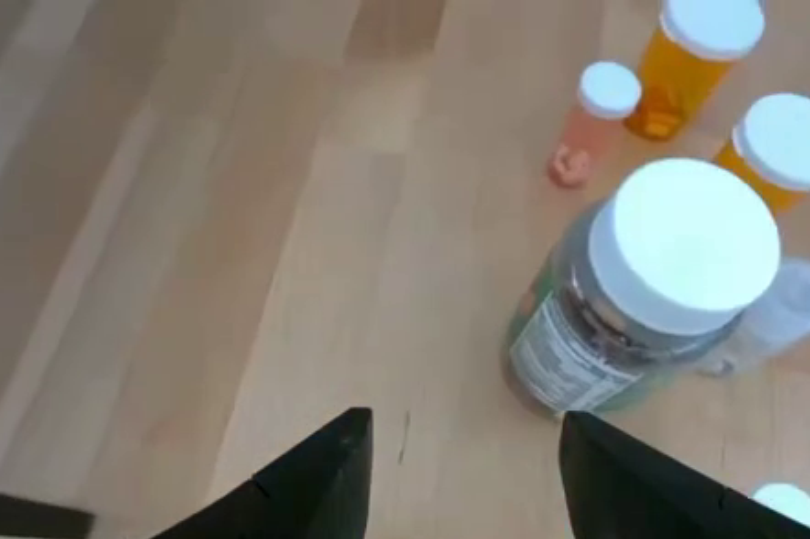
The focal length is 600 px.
If the photo is rotated 90 degrees clockwise, which ends up farther right: the pink-red bottle @ (607, 88) or the white cap @ (686, 244)?
[A] the white cap
[B] the pink-red bottle
[B]
If the pink-red bottle @ (607, 88) were pushed toward the right edge of the photo, would it get horizontally farther from the small white bottle @ (790, 312)?
[A] no
[B] yes
[A]
Which statement about distance from the camera is false: the white cap @ (686, 244) is nearer or the pink-red bottle @ (607, 88) is nearer?
[A] the pink-red bottle is nearer
[B] the white cap is nearer
[A]
Does a rightward nudge carry the pink-red bottle @ (607, 88) toward the centre or away from the centre of the image?
[A] away from the centre
[B] toward the centre
[A]
Compared with the pink-red bottle @ (607, 88), does the white cap @ (686, 244) need the focus ring turned more toward infinity?
[A] no
[B] yes
[A]
